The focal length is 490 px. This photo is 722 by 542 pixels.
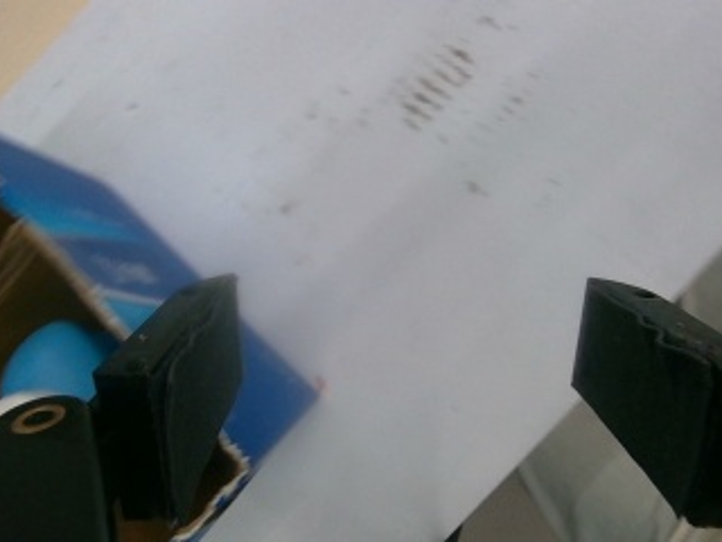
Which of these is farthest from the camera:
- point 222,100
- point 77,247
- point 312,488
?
point 222,100

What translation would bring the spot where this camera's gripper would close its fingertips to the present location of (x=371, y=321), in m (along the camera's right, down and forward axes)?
(-0.002, 0.031, 0.258)

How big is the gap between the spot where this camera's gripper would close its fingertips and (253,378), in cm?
21.6

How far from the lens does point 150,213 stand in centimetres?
39.1

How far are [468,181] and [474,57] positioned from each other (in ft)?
0.319

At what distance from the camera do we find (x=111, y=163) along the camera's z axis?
1.302 ft

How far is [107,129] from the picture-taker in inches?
15.71

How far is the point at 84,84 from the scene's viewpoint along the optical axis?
403 mm

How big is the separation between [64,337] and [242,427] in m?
0.094

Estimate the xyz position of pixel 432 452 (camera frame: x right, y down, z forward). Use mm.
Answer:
(53, 135, 362)

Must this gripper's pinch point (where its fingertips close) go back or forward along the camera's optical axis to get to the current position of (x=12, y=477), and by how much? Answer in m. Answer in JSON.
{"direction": "back", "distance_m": 0.061}

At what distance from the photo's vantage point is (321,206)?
0.380 m

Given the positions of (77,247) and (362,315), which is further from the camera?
(362,315)

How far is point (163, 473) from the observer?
68 millimetres

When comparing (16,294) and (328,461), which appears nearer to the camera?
(16,294)

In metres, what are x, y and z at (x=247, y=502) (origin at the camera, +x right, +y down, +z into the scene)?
(-0.087, 0.176, 0.371)

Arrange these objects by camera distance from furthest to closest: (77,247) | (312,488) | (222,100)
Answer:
(222,100) > (312,488) > (77,247)

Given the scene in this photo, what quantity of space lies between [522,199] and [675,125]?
0.126 metres

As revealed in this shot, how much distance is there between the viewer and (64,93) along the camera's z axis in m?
0.405

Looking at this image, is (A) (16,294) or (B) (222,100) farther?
(B) (222,100)

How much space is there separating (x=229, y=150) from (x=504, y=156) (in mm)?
214

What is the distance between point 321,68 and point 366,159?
0.269 feet

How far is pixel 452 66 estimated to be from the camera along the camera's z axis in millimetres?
378

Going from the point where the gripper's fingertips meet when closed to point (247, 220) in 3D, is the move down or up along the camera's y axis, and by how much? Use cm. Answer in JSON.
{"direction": "up", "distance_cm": 4.7}

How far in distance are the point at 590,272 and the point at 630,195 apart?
0.065 m

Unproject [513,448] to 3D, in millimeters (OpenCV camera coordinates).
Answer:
(111, 130, 358)

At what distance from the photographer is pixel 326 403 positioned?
1.216 feet
